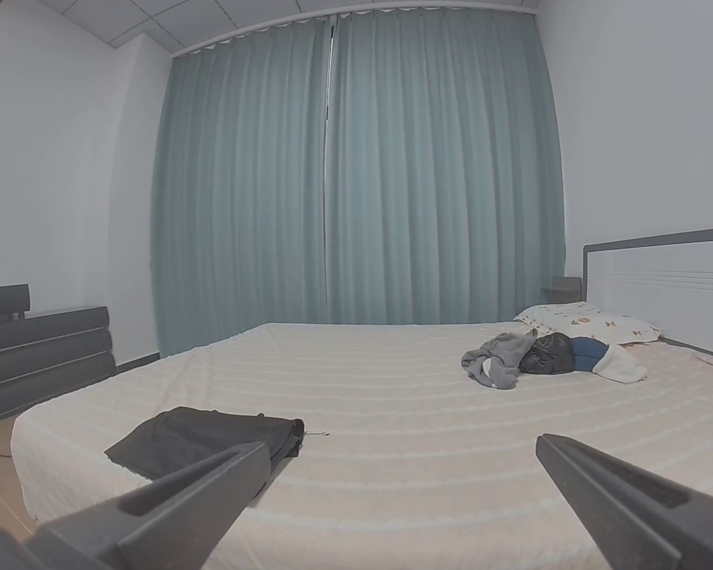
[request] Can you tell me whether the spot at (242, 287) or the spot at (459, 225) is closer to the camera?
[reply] The spot at (459, 225).
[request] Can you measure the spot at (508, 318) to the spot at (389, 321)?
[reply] They're about 0.85 meters apart.
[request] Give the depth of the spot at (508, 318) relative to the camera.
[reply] Approximately 1.88 meters.
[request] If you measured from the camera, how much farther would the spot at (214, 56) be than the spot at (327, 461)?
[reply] It's 1.77 meters farther away.
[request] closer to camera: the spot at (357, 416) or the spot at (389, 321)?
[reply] The closer one is the spot at (357, 416).
